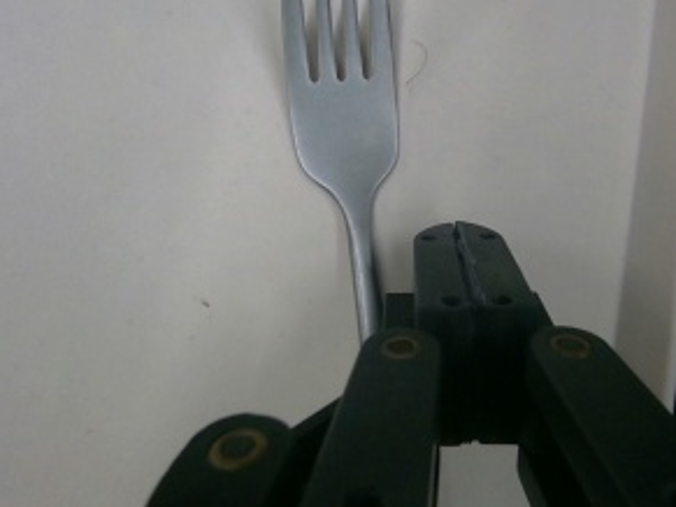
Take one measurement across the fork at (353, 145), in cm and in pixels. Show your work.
Actual size: about 2.3 cm
Opposite edges: (296, 149), (398, 143)
Size in pixels = sqrt((398 - 296)^2 + (149 - 143)^2) = 102 px
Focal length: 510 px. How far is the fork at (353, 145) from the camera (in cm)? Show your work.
Distance = focal length * actual size / size in pixels = 510 * 2.3 / 102 = 11.5 cm
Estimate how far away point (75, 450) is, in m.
0.099
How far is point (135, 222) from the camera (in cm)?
10.6
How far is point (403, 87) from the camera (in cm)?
12.0
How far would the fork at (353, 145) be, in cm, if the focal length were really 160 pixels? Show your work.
Distance = focal length * actual size / size in pixels = 160 * 2.3 / 102 = 3.6 cm
